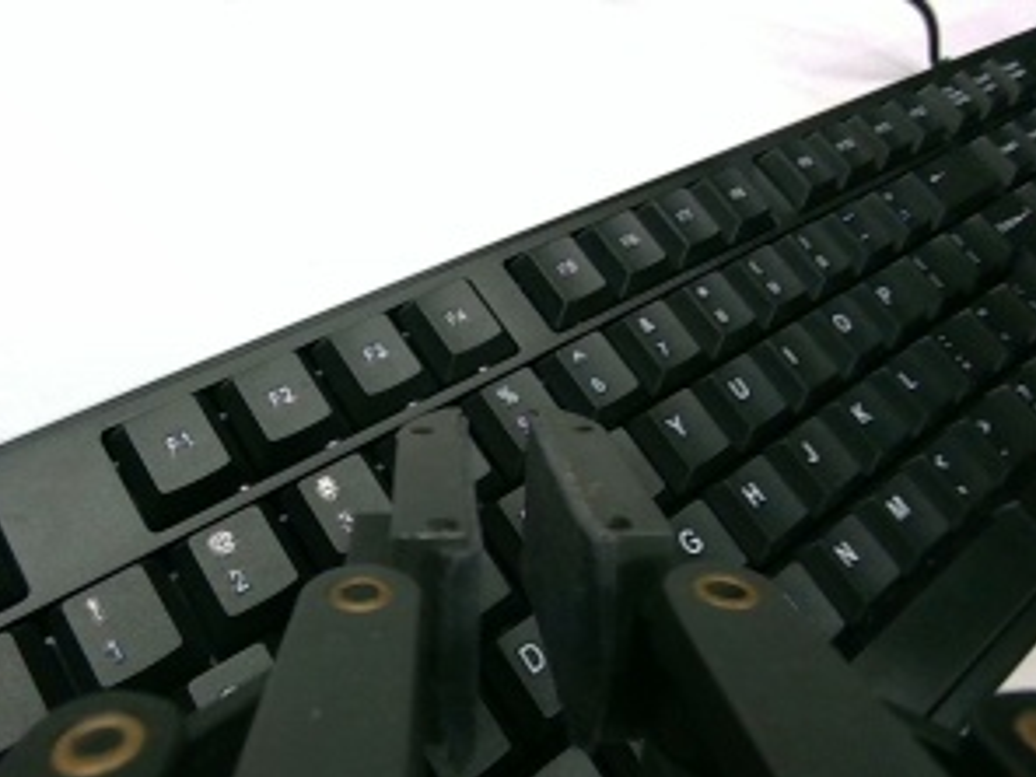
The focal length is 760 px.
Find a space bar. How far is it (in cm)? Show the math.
Pixel: (915, 659)
Edges: (932, 585), (993, 643)
Span in the image = √((993 − 932)² + (643 − 585)²) = 84 px
Actual span ≈ 1.5 cm
Depth = focal length × actual span ÷ span in the image = 760 × 1.5 ÷ 84 = 13.6 cm
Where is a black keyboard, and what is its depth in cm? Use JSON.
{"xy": [852, 320], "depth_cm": 17.1}
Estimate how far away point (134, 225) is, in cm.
16.2
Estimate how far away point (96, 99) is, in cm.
17.6
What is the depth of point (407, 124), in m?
0.197
